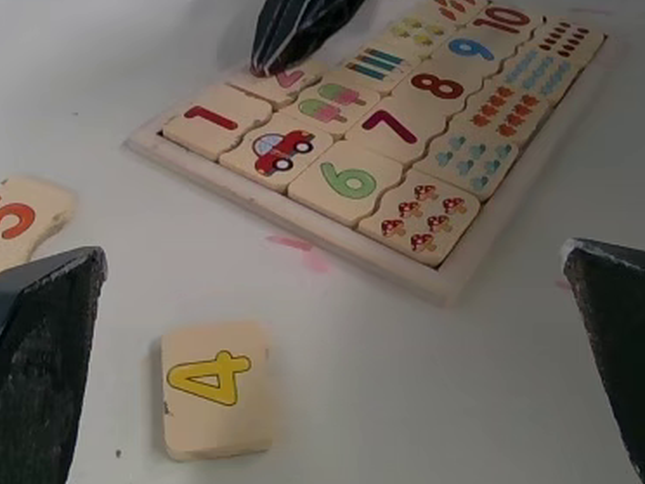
Q: Any puzzle board in view?
A: Yes
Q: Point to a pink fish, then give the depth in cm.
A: No pink fish in view, so I can't say.
